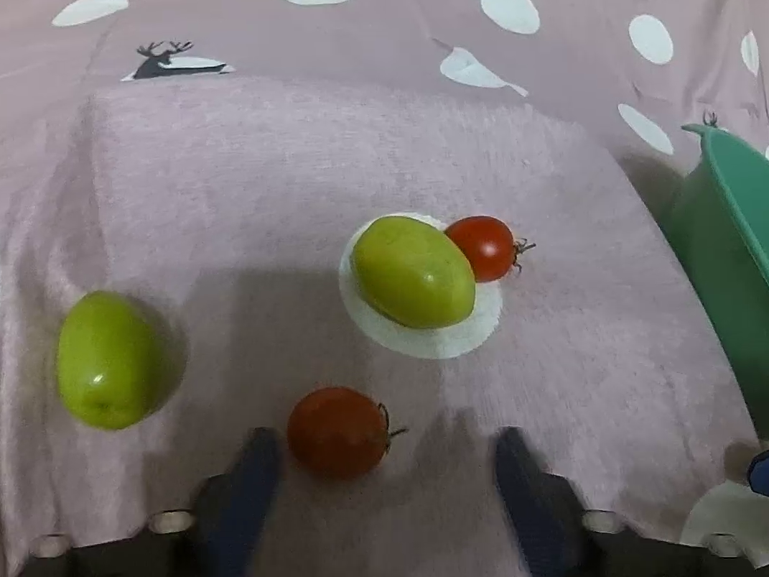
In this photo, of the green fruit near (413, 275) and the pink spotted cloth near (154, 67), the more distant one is the pink spotted cloth.
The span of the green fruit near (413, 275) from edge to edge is 5 centimeters.
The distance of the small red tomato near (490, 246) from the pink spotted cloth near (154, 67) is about 22 centimeters.
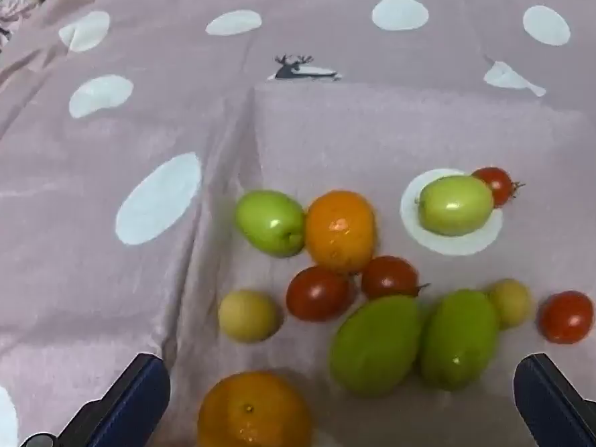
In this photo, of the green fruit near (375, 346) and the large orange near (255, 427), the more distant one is the green fruit.
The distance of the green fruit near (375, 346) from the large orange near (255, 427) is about 6 centimeters.
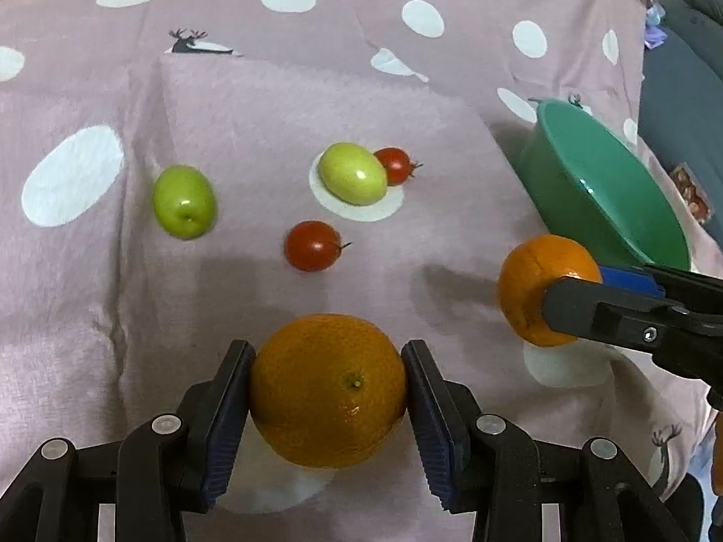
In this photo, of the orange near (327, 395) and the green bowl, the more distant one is the green bowl.
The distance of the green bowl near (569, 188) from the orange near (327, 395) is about 24 centimeters.
